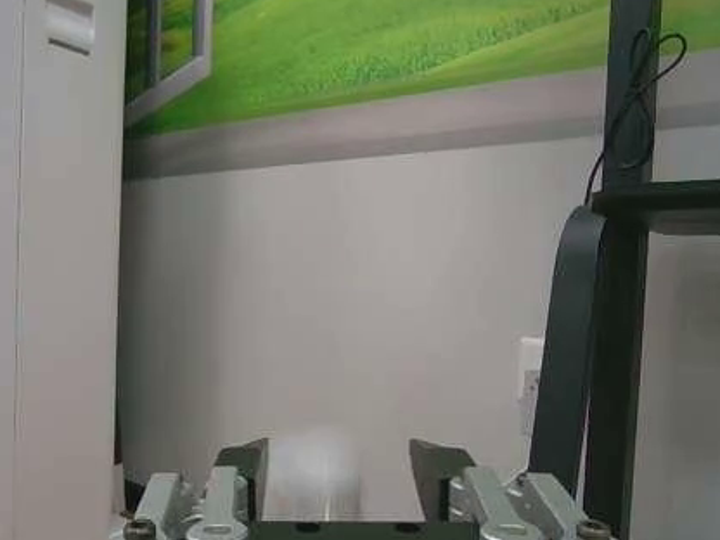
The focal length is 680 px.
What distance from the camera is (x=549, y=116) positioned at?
0.885 m

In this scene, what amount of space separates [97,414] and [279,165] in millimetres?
496

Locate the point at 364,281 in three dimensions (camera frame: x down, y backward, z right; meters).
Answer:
(0.018, -1.038, 0.005)

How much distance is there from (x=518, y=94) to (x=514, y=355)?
1.123 feet

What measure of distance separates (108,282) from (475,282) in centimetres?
52.3

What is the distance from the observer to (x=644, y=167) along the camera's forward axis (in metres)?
0.701

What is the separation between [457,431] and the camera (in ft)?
3.093

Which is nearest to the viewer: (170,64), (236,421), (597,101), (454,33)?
(597,101)

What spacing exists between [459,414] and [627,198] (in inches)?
18.78

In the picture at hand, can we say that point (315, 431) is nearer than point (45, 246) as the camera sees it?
No

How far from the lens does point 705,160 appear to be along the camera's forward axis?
787mm

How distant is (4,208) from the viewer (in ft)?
2.704

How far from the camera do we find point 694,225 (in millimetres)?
635

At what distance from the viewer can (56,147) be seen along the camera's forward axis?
886mm

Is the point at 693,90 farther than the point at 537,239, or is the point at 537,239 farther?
the point at 537,239

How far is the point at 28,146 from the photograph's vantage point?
2.792 feet

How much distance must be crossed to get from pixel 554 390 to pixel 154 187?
956mm

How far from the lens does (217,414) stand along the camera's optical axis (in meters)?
1.216

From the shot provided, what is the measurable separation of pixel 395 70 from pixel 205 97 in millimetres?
407

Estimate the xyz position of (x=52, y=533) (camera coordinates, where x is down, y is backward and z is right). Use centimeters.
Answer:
(37.0, -89.0, -43.0)

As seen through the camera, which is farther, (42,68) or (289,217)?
(289,217)

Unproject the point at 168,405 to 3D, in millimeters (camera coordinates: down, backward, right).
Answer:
(268, -1291, -377)

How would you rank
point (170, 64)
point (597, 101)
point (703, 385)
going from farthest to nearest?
point (170, 64)
point (597, 101)
point (703, 385)
